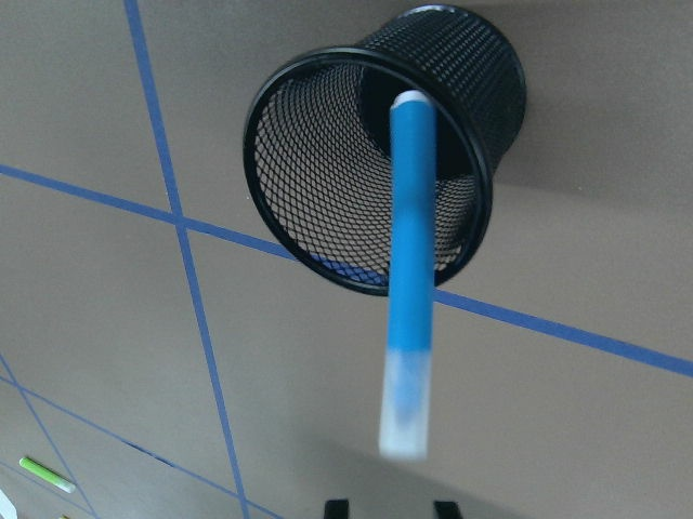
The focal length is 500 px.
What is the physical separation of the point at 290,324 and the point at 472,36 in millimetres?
255

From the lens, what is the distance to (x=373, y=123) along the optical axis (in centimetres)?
25.7

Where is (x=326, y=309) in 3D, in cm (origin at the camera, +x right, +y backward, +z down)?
(-1.5, -35.8, 3.7)

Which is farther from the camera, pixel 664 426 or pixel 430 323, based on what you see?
pixel 664 426

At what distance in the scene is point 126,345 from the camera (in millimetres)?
520

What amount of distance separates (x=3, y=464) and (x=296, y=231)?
124.0cm

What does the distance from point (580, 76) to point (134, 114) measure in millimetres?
269

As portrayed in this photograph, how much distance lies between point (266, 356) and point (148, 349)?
15.7 cm

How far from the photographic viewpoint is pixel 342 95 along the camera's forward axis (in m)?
0.233

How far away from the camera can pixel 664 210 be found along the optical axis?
22.4 centimetres

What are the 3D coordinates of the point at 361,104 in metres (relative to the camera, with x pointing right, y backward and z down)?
(0.007, -0.252, -0.077)

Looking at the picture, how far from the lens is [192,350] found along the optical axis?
47.1cm

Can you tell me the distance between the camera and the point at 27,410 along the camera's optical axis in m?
0.790

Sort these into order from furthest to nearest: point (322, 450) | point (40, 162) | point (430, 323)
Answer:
point (322, 450) → point (40, 162) → point (430, 323)

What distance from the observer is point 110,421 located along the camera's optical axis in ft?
2.167

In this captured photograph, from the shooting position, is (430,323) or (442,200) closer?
(430,323)

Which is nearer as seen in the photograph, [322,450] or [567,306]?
[567,306]

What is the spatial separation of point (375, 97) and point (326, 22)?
43 mm

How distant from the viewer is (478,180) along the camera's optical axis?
0.149 metres

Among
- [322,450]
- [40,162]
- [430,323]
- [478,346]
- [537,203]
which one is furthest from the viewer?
[322,450]

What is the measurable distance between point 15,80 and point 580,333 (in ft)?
1.376

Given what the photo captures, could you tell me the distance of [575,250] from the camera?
252 millimetres

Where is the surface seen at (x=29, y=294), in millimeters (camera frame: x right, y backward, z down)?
(-351, -551, 41)
